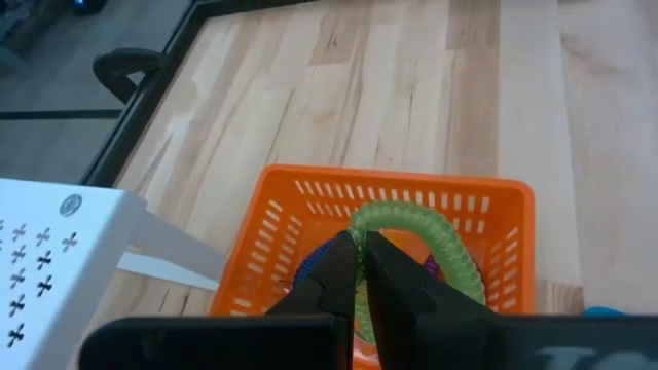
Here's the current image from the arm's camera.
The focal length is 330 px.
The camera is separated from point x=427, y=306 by 6.1 cm.
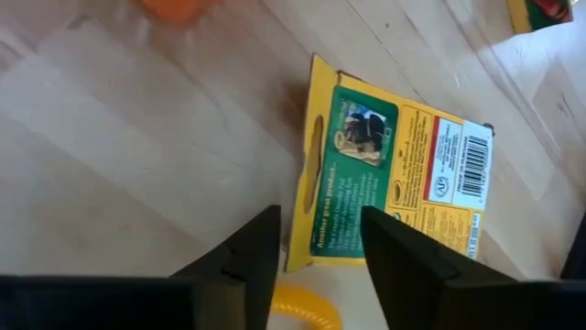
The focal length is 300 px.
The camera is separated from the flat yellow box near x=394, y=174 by 12.4 cm.
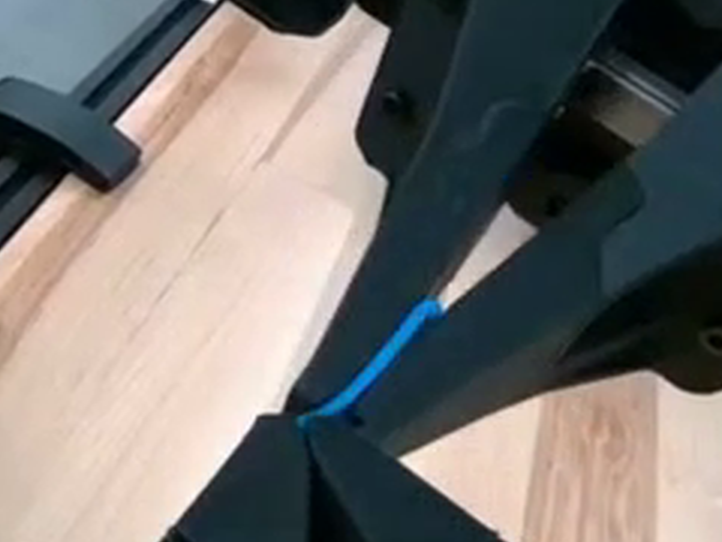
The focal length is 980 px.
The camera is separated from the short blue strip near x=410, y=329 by 11.6 cm.
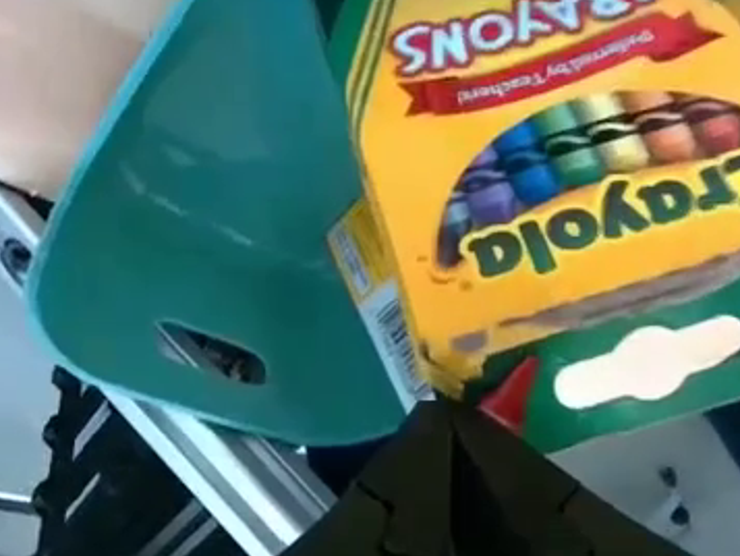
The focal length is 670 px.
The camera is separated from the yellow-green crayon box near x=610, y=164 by 11.2 cm.
